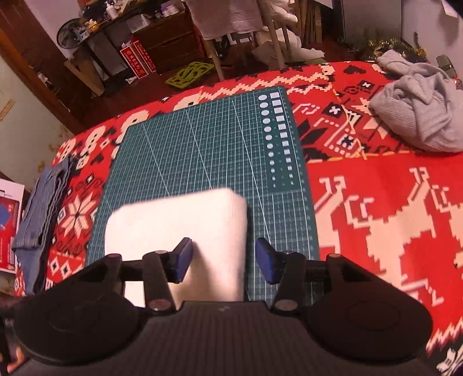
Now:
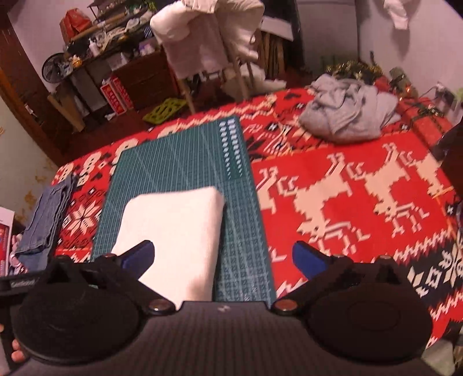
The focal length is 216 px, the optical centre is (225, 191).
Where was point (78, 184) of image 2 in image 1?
[77, 167]
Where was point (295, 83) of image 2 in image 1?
[334, 55]
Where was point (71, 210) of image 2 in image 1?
[66, 201]
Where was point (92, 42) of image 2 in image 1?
[109, 5]
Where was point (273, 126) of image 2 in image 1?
[334, 109]
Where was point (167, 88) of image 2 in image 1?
[193, 51]
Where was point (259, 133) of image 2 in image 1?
[317, 116]
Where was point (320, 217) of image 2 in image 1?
[397, 269]
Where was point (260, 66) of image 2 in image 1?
[296, 32]
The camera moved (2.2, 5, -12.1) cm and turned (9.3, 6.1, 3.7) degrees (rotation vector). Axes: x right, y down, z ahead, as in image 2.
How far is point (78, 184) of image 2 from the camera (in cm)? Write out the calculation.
Same point in image 1: (77, 167)
Lens distortion: too large to triangulate
Depth by eye ≈ 48.8 cm
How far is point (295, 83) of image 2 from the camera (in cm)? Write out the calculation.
Same point in image 1: (334, 55)
Lens distortion: too large to triangulate
Depth by eye ≈ 143.8 cm
